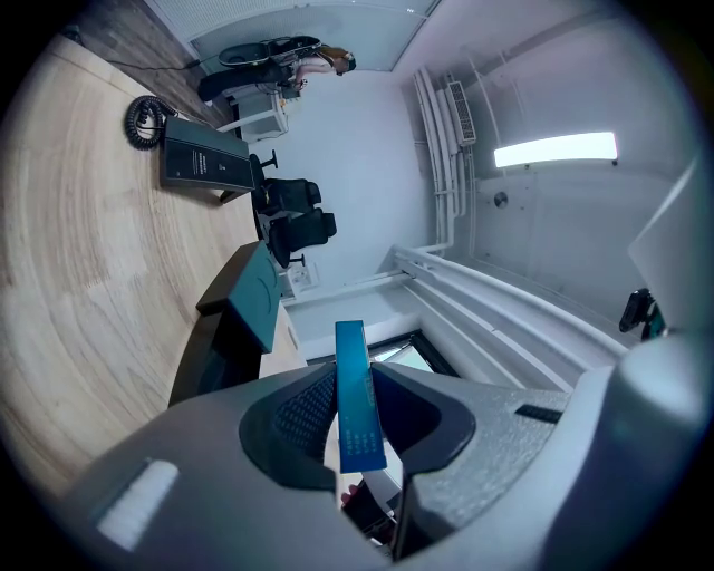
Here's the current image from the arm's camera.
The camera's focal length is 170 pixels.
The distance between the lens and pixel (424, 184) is 245 cm.
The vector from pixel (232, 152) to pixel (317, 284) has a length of 237 cm.
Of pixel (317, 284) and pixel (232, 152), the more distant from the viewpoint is pixel (317, 284).
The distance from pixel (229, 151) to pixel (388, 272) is 232 cm.
